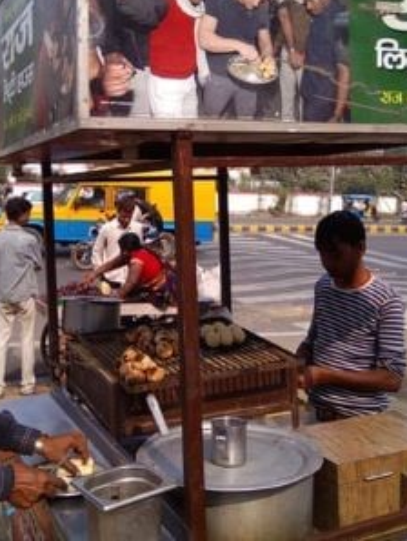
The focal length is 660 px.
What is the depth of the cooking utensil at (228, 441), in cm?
199.6
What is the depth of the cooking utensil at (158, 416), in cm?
231.2
